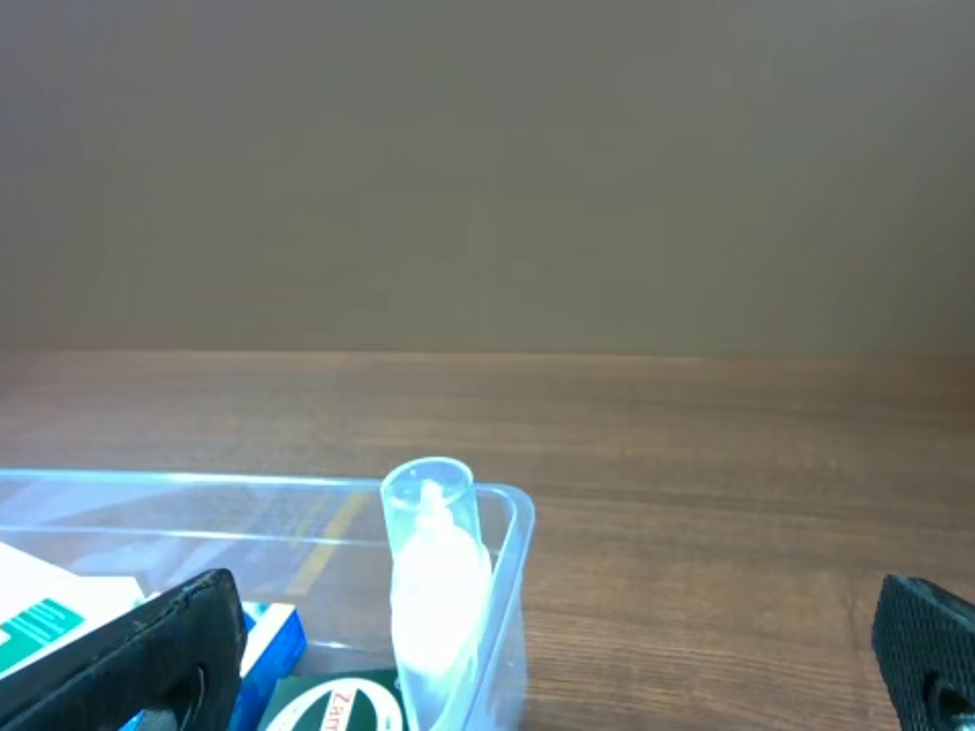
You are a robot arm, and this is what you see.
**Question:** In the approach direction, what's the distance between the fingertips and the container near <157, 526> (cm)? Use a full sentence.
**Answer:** The approach-axis offset between the TCP and the container near <157, 526> is 18.2 centimetres.

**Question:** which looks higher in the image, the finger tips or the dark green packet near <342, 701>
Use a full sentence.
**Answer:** The finger tips are higher in the image.

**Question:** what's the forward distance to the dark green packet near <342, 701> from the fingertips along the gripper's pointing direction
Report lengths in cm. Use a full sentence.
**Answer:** The approach-axis offset between the TCP and the dark green packet near <342, 701> is 11.2 centimetres.

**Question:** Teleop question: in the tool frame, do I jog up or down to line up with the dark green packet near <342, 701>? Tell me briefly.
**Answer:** It's down.

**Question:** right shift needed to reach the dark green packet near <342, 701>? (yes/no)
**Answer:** no

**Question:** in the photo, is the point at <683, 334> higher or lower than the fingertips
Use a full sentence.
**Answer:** The point at <683, 334> is higher in the photo.

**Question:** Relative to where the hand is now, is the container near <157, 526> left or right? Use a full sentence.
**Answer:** To bring the tool in line with the container near <157, 526>, nudge it left.

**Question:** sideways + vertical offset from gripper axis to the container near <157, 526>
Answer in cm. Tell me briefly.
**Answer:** Move 20.5 centimetres left and 13.3 centimetres down.

